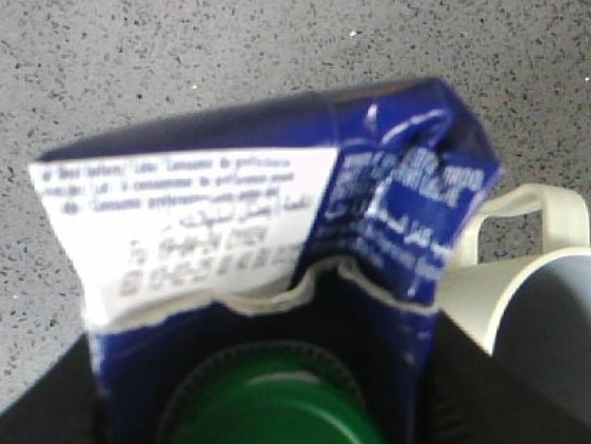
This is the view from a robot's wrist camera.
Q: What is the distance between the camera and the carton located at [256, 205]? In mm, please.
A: About 82 mm
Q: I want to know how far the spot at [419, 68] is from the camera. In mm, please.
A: About 351 mm
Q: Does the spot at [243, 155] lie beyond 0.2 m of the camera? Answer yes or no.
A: No
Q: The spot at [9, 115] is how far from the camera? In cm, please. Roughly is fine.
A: About 29 cm
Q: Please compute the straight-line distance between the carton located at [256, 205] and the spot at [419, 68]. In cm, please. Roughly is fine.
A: About 29 cm
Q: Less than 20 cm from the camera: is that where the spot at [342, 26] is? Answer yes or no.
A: No
